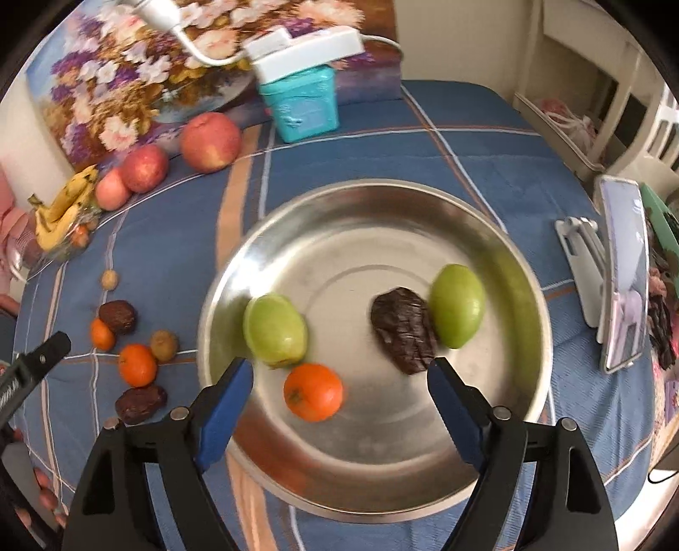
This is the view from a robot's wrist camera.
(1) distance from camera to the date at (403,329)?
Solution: 14.6 cm.
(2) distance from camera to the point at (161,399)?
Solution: 16.5 cm.
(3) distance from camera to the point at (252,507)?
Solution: 13.3 cm.
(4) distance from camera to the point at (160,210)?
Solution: 25.8 cm.
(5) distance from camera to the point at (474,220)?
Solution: 16.6 cm.
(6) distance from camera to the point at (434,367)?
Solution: 10.1 cm.
